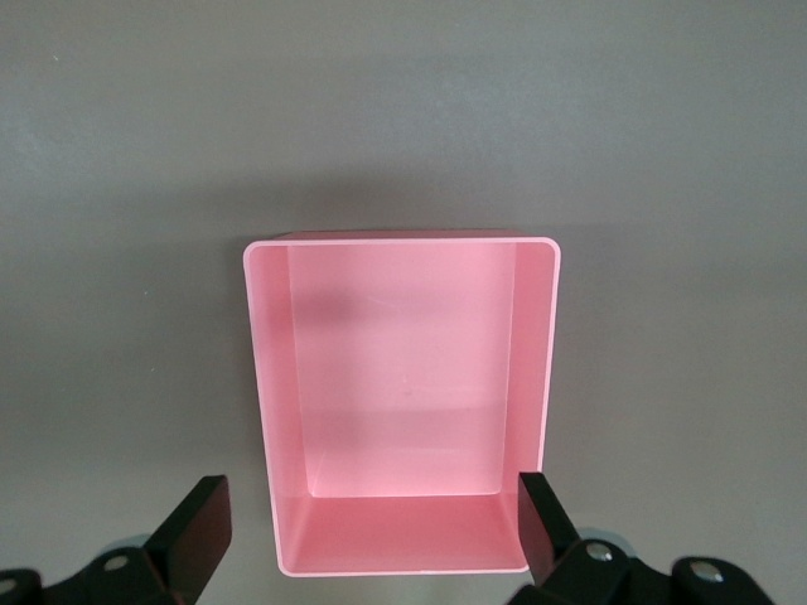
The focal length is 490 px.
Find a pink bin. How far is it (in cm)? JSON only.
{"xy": [401, 343], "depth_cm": 49.5}
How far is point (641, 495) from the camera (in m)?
0.555
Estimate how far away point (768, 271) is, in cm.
47.9
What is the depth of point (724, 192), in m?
0.455
